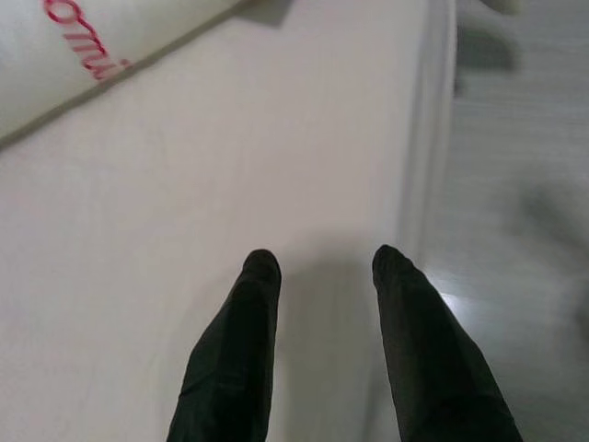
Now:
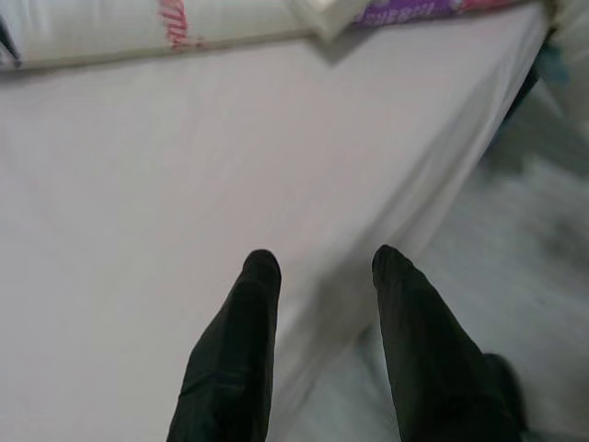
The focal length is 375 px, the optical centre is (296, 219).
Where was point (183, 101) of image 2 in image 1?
[138, 135]
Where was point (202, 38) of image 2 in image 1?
[126, 62]
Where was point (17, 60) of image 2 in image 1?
out of view
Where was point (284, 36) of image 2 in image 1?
[214, 21]
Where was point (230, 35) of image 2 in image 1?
[156, 44]
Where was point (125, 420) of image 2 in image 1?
out of view
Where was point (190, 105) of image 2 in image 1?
[148, 135]
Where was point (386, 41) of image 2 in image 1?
out of view
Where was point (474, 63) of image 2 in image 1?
out of view
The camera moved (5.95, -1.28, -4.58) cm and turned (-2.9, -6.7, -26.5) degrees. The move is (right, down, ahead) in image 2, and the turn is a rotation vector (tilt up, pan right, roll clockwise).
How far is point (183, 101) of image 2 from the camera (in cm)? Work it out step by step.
Same point in image 1: (138, 135)
Lens distortion: small
With the camera's turn undone = (138, 135) rotated by (2.9, 6.7, 26.5) degrees = (240, 68)
Parallax in x = 240 - 183 = 57 px
Pixels from centre = 240 - 296 = -56 px
Depth = (focal length × move right - pixels from centre × move ahead) / parallax = (375 × 5.95 - (-56) × (-4.58)) / 57 = (2231.25 - 256.48) / 57 = 1974.77 / 57 = 34.6 cm
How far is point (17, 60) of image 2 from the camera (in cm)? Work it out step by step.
Same point in image 1: out of view, so can't triangulate
Depth ≈ 35.6 cm
